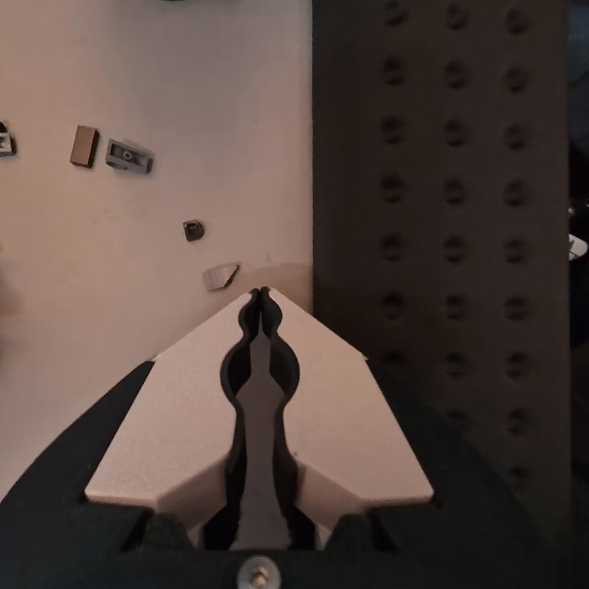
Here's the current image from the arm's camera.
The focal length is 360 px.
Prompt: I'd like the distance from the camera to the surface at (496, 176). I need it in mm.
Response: 148 mm

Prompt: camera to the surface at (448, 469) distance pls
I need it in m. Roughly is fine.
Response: 0.07 m

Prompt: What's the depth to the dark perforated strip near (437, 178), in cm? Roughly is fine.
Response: 15 cm

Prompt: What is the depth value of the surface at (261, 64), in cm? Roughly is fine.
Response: 16 cm

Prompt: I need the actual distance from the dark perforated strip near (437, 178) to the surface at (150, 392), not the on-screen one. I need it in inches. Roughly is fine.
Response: 5 in

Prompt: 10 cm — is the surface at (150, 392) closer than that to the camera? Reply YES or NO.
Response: YES

